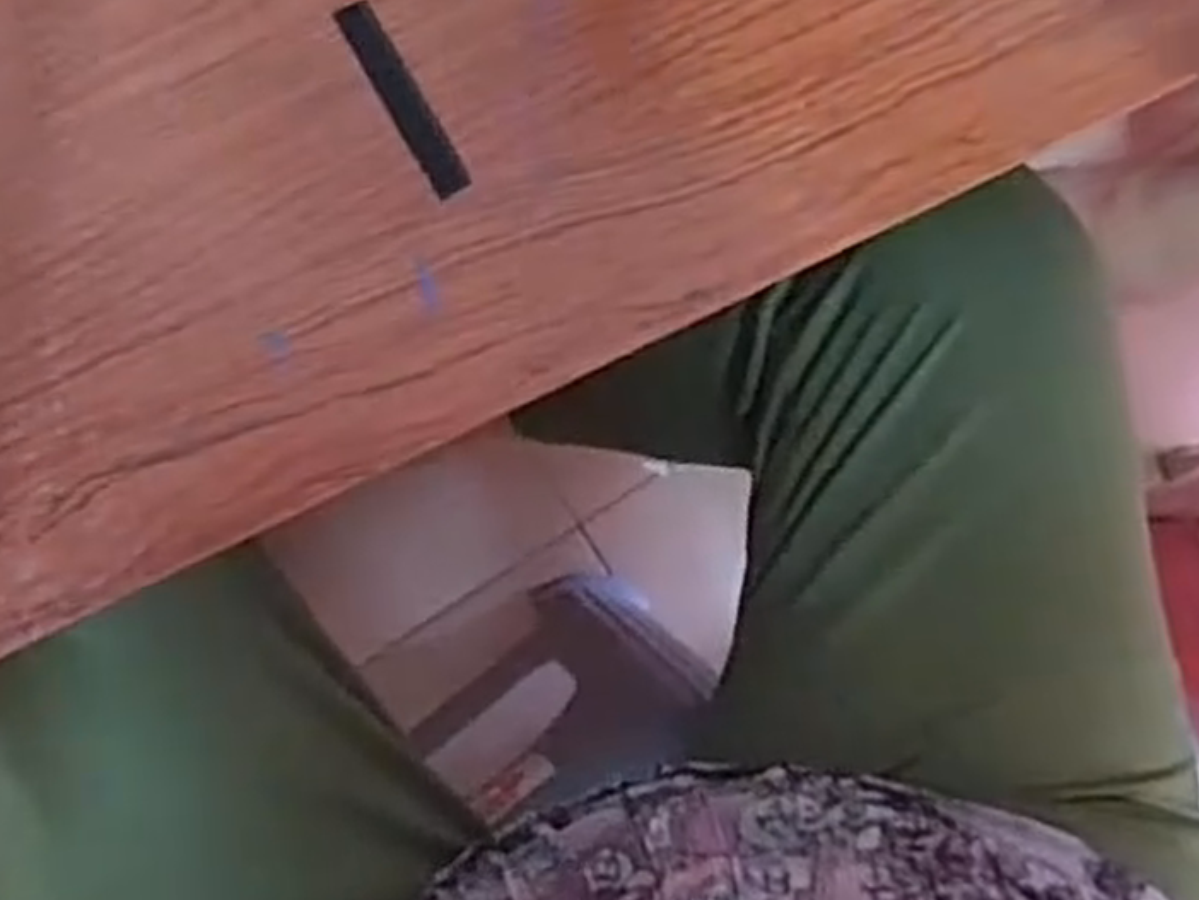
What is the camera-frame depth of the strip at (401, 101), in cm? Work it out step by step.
Opposite edges: (346, 5), (458, 194)
True size across the view ≈ 5.5 cm
Apparent size = √((458 - 346)² + (194 - 5)²) = 220 px
Focal length ≈ 1320 px
Distance = focal length × true size / apparent size = 1320 × 5.5 / 220 = 33.0 cm
